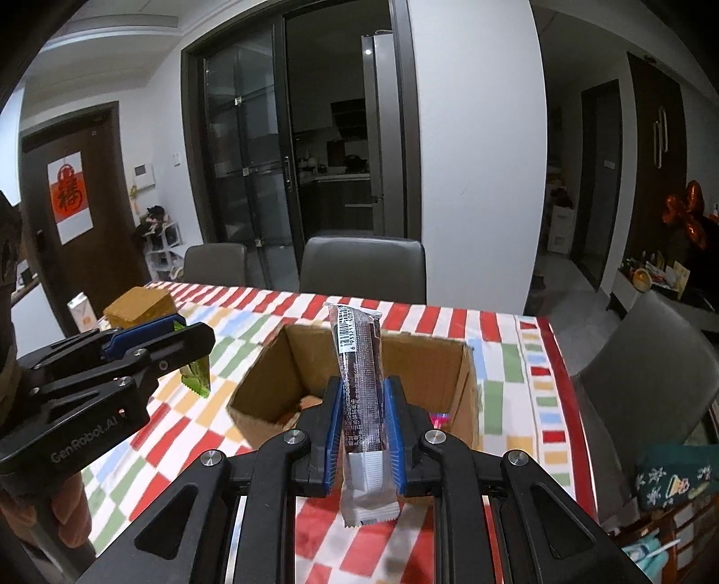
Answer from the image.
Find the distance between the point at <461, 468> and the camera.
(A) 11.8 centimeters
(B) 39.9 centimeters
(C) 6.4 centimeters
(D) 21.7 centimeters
(C) 6.4 centimeters
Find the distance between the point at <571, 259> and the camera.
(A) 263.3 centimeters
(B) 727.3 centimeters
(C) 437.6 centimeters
(A) 263.3 centimeters
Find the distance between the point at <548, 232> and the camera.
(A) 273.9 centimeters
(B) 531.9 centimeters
(A) 273.9 centimeters
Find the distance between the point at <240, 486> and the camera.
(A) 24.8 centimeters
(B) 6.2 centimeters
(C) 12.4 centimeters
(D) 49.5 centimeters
(B) 6.2 centimeters
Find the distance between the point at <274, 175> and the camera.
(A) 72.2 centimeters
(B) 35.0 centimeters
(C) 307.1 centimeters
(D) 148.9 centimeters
(D) 148.9 centimeters
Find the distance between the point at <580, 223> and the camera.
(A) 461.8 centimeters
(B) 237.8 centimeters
(B) 237.8 centimeters
